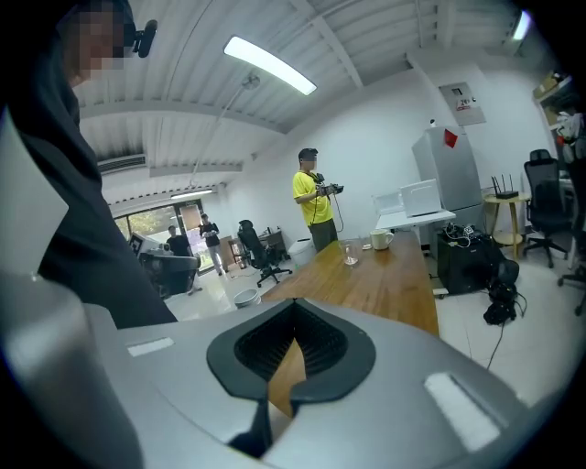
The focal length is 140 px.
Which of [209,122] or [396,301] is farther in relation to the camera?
[209,122]

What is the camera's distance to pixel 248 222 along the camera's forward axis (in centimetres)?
220.1

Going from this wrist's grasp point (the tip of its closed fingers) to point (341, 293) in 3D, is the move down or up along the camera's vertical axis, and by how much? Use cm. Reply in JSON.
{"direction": "down", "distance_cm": 15.6}

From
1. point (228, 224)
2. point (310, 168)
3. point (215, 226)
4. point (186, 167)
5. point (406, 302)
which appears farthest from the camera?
point (228, 224)

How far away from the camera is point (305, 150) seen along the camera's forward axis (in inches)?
60.76

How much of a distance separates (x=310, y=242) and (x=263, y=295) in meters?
1.995

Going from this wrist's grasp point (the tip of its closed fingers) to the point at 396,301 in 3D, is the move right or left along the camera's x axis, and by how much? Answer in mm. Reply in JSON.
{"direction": "right", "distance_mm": 280}

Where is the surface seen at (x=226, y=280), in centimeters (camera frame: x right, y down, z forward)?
(-166.4, 121.3, 306.5)

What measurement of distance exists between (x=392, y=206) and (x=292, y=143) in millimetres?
2248

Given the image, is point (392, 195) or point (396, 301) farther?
point (392, 195)

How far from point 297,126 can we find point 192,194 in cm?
331.0

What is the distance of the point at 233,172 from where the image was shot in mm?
3667

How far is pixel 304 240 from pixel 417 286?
7.897ft

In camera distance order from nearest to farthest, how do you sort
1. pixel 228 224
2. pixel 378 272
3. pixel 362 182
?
1. pixel 378 272
2. pixel 362 182
3. pixel 228 224

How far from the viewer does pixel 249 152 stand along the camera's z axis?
3210 millimetres

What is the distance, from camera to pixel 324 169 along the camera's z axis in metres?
2.292

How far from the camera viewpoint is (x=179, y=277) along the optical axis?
25.9 cm

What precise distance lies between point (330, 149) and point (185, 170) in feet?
10.674

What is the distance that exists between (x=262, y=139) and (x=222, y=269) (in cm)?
378.7

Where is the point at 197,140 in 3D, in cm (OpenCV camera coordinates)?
(-186.3, -173.3, 203.4)

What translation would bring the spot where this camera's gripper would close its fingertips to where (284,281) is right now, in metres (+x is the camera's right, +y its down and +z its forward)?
(-0.044, 0.192, 0.537)

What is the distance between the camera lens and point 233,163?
3.522 metres

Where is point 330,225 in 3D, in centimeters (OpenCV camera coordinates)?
(46.6, -6.9, 174.0)

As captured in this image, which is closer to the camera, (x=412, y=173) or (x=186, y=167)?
(x=412, y=173)

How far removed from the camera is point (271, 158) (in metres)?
2.994

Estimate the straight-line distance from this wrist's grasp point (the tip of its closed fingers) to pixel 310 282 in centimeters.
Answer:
49.3

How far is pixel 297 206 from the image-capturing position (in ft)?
9.480
